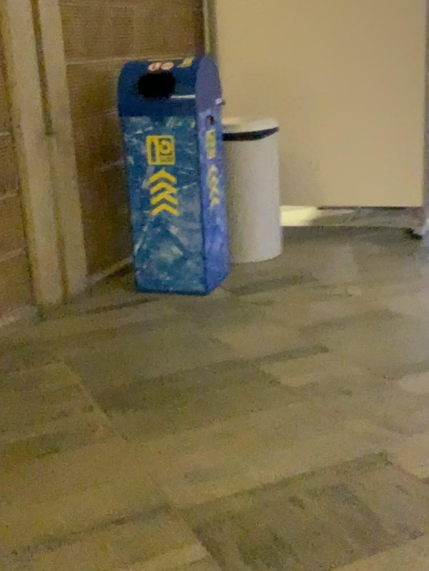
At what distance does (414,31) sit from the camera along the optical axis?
4335 millimetres

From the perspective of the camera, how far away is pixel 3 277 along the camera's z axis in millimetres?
3285

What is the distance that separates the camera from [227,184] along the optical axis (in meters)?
4.05

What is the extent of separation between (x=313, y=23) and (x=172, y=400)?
274cm

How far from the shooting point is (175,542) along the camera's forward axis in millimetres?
1851

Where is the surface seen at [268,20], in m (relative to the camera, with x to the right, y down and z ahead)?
(0.31, -1.53, 4.56)

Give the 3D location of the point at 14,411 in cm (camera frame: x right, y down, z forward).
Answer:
(-65, 41, 258)

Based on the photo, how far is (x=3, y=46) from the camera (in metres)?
3.14

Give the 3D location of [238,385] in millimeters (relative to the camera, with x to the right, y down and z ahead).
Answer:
(82, 334, 2675)

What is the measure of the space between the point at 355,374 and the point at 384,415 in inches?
12.6

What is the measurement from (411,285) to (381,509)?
1841 millimetres

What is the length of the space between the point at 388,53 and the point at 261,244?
1.31 meters

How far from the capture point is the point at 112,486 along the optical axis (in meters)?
2.10

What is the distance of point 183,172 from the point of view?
3.59 m

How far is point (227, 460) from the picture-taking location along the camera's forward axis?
2200mm

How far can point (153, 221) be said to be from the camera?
3.65 m
